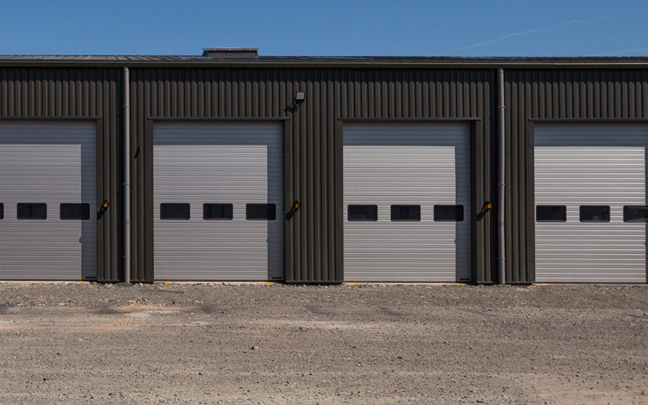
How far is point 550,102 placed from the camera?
58.3 feet

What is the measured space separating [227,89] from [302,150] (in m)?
2.24

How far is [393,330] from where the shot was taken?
11.5m

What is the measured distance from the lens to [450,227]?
1776 cm

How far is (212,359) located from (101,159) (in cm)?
902

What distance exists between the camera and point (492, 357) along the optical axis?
9.65 m

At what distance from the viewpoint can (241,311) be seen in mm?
13116

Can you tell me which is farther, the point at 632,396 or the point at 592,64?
the point at 592,64

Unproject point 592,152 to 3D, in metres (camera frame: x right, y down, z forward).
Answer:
(6.19, -1.20, 18.09)

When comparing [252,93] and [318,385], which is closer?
[318,385]

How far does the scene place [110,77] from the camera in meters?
16.6

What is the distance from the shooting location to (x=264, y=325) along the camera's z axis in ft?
38.3

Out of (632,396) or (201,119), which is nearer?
(632,396)

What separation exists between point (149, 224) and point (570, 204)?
9799mm

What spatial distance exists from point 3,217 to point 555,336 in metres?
12.1

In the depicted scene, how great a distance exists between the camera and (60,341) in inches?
393

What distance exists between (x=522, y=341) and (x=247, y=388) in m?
4.66

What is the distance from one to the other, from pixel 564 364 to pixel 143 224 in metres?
10.3

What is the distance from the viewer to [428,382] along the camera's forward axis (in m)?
8.22

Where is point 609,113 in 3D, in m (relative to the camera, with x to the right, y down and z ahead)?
(6.52, -2.09, 17.90)

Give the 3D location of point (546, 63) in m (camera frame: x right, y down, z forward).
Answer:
(5.05, -3.21, 17.57)
